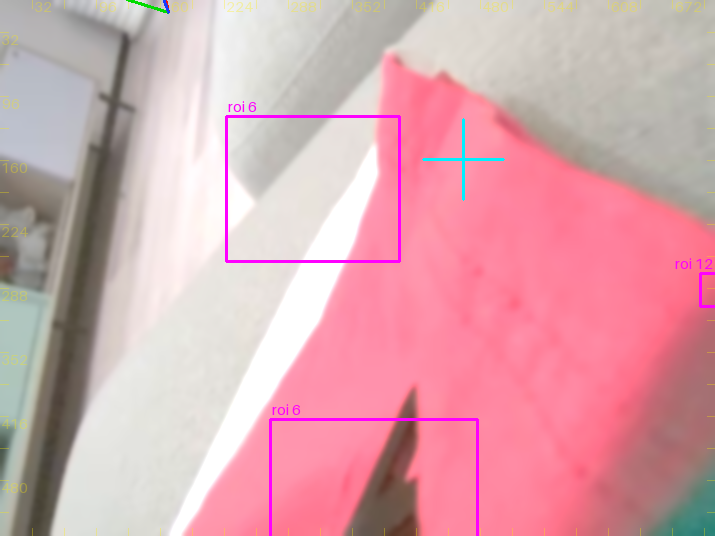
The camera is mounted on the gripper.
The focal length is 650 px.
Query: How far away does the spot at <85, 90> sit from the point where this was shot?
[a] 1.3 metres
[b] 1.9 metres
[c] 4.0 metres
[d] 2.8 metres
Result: [d] 2.8 metres
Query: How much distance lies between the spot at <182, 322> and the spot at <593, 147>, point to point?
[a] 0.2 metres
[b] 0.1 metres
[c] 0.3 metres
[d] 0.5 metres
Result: [c] 0.3 metres
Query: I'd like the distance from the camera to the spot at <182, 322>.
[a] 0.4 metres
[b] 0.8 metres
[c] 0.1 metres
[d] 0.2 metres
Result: [a] 0.4 metres
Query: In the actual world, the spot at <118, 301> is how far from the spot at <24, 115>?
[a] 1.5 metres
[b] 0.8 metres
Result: [b] 0.8 metres
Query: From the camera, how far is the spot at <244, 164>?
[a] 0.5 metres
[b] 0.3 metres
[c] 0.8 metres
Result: [a] 0.5 metres
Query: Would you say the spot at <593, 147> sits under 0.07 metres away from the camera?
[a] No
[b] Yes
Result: [a] No
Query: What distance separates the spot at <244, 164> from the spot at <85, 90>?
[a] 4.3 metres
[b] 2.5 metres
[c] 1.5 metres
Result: [b] 2.5 metres
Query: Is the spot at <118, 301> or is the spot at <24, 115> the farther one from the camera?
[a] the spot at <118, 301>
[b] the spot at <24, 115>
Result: [b] the spot at <24, 115>
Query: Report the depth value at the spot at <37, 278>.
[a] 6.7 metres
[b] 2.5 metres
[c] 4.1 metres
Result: [b] 2.5 metres
